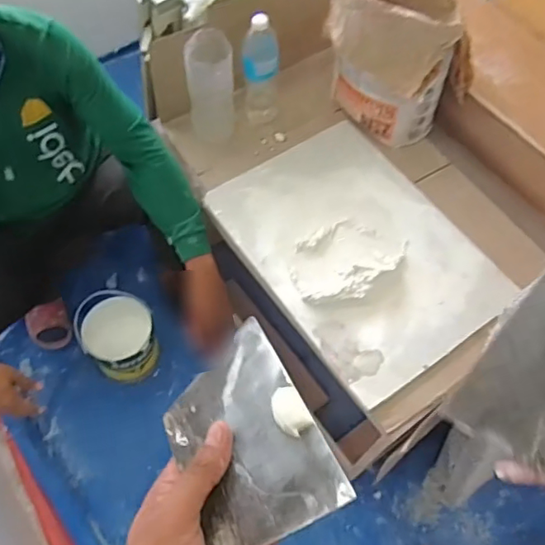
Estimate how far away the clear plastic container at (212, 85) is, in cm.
117.0
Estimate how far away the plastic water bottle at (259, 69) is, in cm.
119.9
